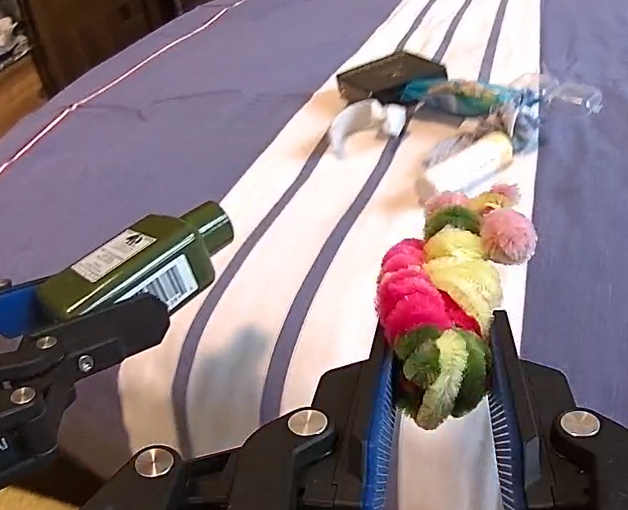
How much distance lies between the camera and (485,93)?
0.304 meters

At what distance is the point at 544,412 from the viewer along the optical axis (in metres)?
0.076

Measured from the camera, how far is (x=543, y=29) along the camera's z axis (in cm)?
44.7

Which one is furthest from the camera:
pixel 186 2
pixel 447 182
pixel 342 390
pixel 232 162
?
pixel 186 2

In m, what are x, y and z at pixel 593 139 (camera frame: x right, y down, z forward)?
(0.172, -0.071, 0.274)

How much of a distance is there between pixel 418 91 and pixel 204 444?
0.274 meters

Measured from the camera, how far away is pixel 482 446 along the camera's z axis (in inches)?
6.74

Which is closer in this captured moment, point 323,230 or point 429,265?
point 429,265

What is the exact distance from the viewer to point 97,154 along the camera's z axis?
48.1 centimetres

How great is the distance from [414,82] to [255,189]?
0.149 m

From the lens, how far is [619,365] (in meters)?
0.163

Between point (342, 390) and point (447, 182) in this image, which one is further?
point (447, 182)

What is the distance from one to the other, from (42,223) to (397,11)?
506mm

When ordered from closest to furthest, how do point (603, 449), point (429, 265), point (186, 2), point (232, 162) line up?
point (603, 449) → point (429, 265) → point (232, 162) → point (186, 2)

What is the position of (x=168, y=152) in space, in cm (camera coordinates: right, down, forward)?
(-13.3, -8.7, 43.2)

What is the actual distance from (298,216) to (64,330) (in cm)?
17.8

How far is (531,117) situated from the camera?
0.929 ft

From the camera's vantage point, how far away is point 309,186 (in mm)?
323

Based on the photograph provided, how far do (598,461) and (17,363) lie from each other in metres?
0.134

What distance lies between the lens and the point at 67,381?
0.133 meters

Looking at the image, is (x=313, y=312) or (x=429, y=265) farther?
(x=313, y=312)

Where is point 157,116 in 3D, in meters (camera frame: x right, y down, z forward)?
(-0.174, -0.142, 0.514)

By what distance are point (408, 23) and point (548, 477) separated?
23.59 inches
